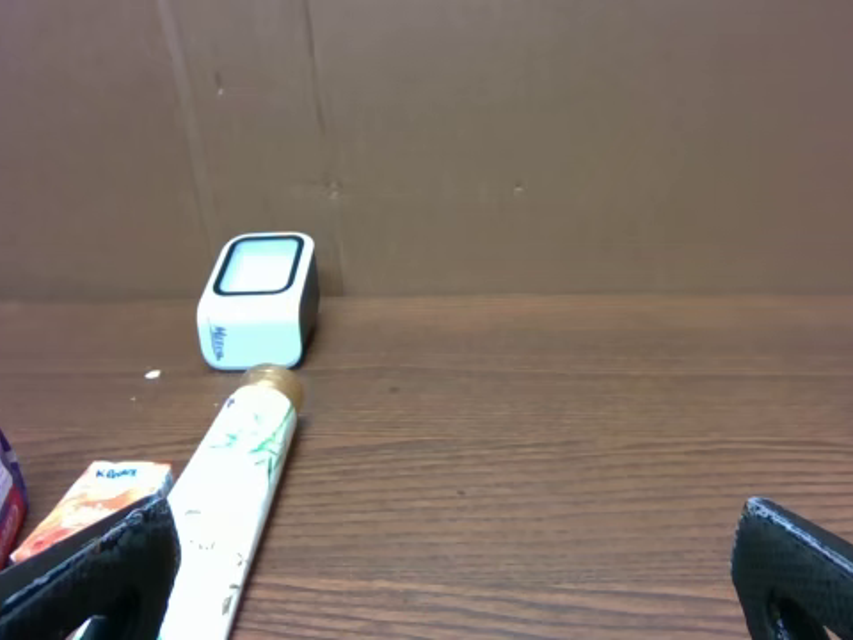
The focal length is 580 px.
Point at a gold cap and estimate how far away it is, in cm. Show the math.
Pixel: (272, 376)
Opposite edges: (250, 370), (302, 395)
Size in pixels = √((302 − 250)² + (395 − 370)²) = 58 px
True size ≈ 4.5 cm
Depth = focal length × true size ÷ size in pixels = 580 × 4.5 ÷ 58 = 45.0 cm
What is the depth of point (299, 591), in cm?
30.3
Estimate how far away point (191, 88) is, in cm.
57.7
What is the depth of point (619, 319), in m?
0.572
